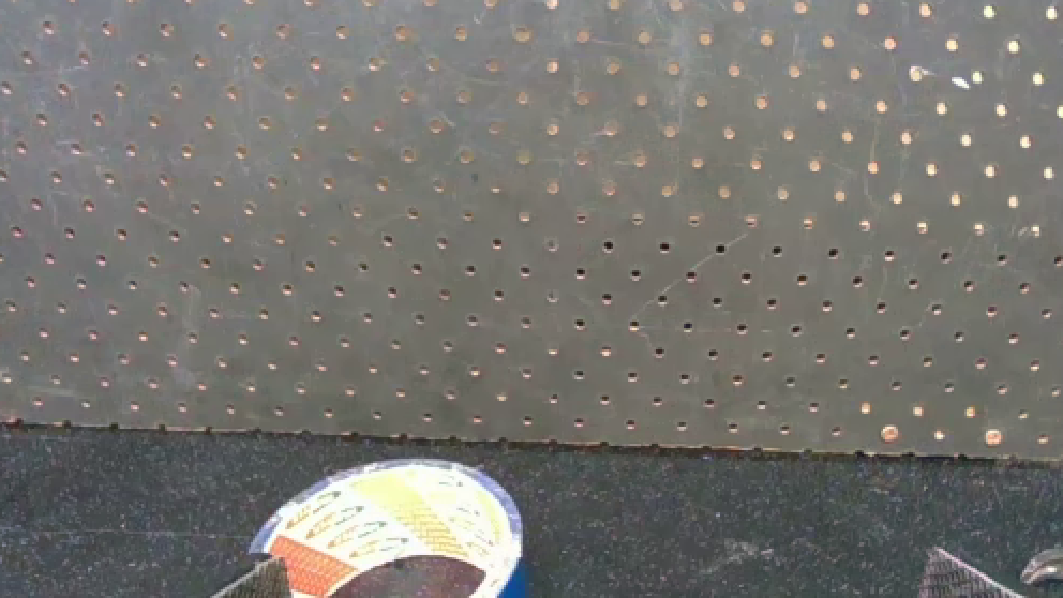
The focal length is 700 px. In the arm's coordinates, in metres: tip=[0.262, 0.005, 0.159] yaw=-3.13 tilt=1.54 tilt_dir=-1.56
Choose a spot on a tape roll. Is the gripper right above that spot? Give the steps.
Tape roll: at (393, 536)
Spot straight below the gripper: below the picture
Offset right in the picture ≈ -0.087 m
Offset up in the picture ≈ 0.134 m
Picture right, in the arm's axes = (cos(yaw), sin(yaw)) = (cos(-3.13), sin(-3.13)) = (-1.000, -0.012)
Picture up, in the arm's axes = (-sin(yaw), cos(yaw)) = (0.012, -1.000)
Move = offset right * picture right + offset up * picture up = -0.087 * (-1.000, -0.012) + 0.134 * (0.012, -1.000) = (0.089, -0.133) m
Goal = tip + move = (0.262, 0.005) + (0.089, -0.133) = (0.351, -0.128) m
Distance to move = sqrt(0.089^2 + (-0.133)^2) = 0.160 m
Lined up (within 0.02 m)? 0.160 >= 0.02, so no
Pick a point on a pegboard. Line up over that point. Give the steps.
Pegboard: at (794, 202)
Spot straight below the gripper: below the picture
Offset right in the picture ≈ 0.080 m
Offset up in the picture ≈ 0.236 m
Picture right, in the arm's axes = (cos(yaw), sin(yaw)) = (cos(-3.13), sin(-3.13)) = (-1.000, -0.012)
Picture up, in the arm's axes = (-sin(yaw), cos(yaw)) = (0.012, -1.000)
Move = offset right * picture right + offset up * picture up = 0.080 * (-1.000, -0.012) + 0.236 * (0.012, -1.000) = (-0.077, -0.237) m
Goal = tip + move = (0.262, 0.005) + (-0.077, -0.237) = (0.185, -0.232) m
Distance to move = sqrt((-0.077)^2 + (-0.237)^2) = 0.249 m
Lined up before moving (within 0.02 m)? 0.249 >= 0.02, so no
